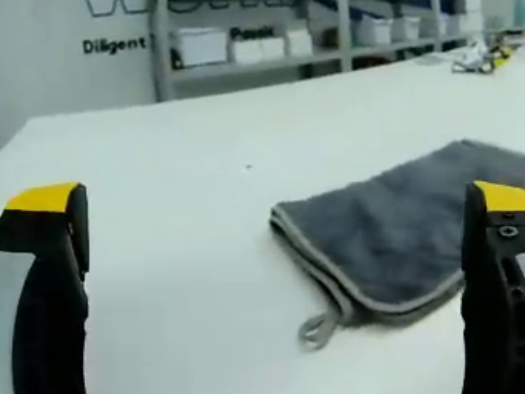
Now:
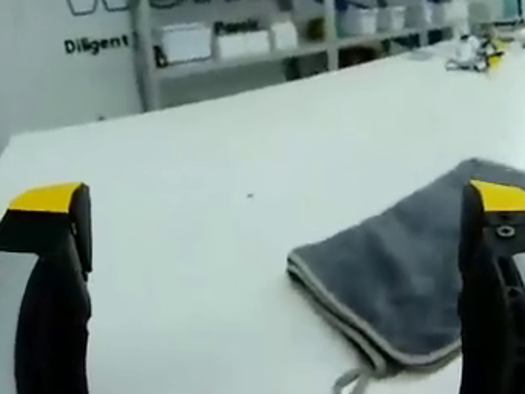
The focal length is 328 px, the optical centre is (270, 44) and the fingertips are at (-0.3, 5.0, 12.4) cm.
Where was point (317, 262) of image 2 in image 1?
[299, 215]
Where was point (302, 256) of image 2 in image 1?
[285, 209]
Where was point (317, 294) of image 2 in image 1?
[295, 243]
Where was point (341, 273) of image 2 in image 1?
[321, 225]
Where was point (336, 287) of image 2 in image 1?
[314, 236]
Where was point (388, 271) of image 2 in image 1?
[368, 227]
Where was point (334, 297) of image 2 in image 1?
[311, 245]
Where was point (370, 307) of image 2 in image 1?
[345, 256]
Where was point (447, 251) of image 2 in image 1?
[428, 213]
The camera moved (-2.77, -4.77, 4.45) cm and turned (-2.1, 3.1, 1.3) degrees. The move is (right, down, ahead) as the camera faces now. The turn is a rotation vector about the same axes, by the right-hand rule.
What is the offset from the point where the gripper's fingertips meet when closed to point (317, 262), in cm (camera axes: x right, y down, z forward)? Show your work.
Same point in image 1: (299, 215)
Lens distortion: too large to triangulate
Depth by eye ≈ 26.3 cm
Right of the camera ≈ 4.6 cm
Down from the camera ≈ 21.0 cm
From the fingertips = (right, down, depth) − fingertips = (4.6, 21.0, 26.3) − (-0.3, 5.0, 12.4) = (4.9, 16.0, 13.9) cm
Between the fingers? no
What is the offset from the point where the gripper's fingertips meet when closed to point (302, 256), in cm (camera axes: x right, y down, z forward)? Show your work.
Same point in image 1: (285, 209)
Lens distortion: too large to triangulate
Depth by eye ≈ 27.4 cm
Right of the camera ≈ 3.2 cm
Down from the camera ≈ 20.9 cm
From the fingertips = (right, down, depth) − fingertips = (3.2, 20.9, 27.4) − (-0.3, 5.0, 12.4) = (3.5, 15.9, 15.0) cm
Between the fingers? no
